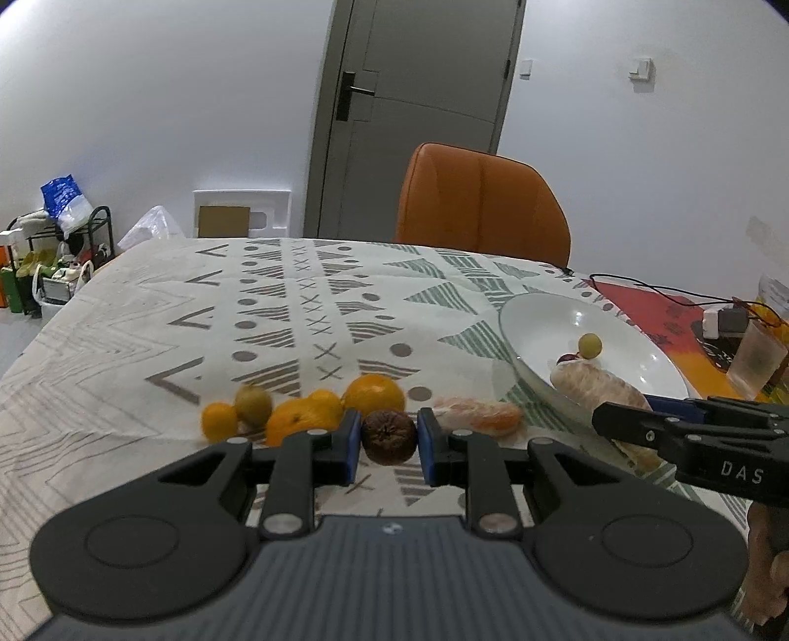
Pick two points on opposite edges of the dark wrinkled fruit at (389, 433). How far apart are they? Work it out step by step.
Actual span ≈ 2.0 cm
Edges: (389, 410), (389, 465)
Span in pixels = 465 − 410 = 55 px
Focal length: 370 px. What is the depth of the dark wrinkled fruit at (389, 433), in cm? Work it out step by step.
Distance from the camera = focal length × actual span ÷ span in pixels = 370 × 2.0 ÷ 55 = 13.5 cm
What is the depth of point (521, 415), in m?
0.245
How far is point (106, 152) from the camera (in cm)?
116.5
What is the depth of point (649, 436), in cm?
13.4
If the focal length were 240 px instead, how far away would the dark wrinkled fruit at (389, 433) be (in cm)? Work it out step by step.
Distance from the camera = focal length × actual span ÷ span in pixels = 240 × 2.0 ÷ 55 = 8.7 cm
